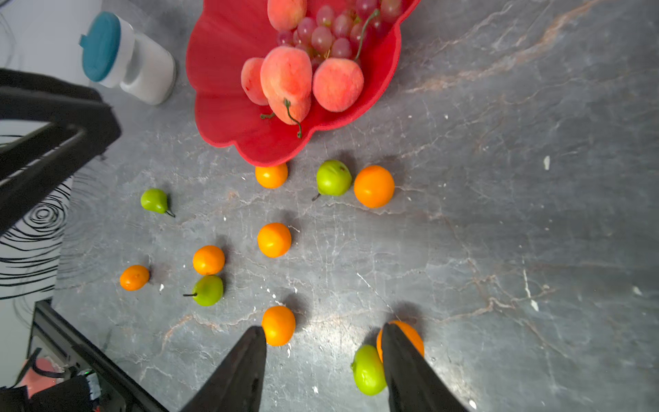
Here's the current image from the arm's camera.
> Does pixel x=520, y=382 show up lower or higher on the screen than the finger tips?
lower
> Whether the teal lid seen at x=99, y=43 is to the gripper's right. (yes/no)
no
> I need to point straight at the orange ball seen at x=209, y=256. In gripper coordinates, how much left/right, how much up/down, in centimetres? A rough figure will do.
12 centimetres left and 8 centimetres down
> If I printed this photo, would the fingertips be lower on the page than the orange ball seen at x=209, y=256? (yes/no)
yes
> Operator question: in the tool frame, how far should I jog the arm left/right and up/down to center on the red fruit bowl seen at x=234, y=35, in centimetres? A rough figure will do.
10 centimetres left and 13 centimetres up
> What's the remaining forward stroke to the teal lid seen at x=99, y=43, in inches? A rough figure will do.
12 inches
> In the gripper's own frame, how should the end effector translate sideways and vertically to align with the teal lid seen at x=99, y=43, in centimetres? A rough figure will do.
28 centimetres left and 13 centimetres up
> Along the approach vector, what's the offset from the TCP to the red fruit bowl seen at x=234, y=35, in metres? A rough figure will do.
0.27 metres
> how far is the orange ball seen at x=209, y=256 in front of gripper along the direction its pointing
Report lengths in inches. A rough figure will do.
6 inches
